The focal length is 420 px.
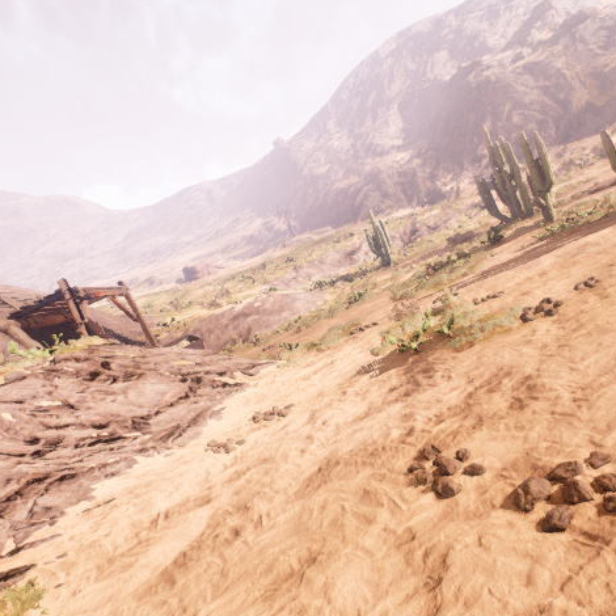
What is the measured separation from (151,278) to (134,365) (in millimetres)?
68127

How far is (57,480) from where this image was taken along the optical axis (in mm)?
5559

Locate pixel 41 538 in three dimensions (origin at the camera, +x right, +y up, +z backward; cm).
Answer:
(-282, -245, -446)

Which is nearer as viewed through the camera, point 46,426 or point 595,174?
point 46,426

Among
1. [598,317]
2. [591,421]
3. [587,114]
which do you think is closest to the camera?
[591,421]

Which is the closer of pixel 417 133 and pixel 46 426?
pixel 46 426

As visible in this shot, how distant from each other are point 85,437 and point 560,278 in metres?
8.60

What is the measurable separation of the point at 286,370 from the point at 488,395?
603 centimetres

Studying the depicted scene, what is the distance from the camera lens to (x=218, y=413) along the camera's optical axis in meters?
7.98

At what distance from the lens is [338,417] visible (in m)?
5.69

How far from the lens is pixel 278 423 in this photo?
6557 millimetres

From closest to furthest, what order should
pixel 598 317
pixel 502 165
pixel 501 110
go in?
pixel 598 317, pixel 502 165, pixel 501 110

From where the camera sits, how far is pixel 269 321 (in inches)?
868

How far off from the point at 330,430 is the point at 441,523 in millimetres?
2628

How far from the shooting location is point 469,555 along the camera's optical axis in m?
2.37

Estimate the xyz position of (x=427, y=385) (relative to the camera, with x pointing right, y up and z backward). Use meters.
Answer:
(1.57, -1.03, -5.33)

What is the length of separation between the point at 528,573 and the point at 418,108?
88139 mm

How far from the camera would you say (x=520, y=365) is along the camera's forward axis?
4644 mm

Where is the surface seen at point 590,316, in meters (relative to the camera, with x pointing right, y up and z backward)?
(3.60, -0.12, -5.16)

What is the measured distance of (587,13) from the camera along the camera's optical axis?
55.7 metres

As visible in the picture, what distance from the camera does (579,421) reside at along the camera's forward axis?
3163 mm

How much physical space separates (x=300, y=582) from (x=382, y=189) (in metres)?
64.8

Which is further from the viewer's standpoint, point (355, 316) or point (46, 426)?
point (355, 316)
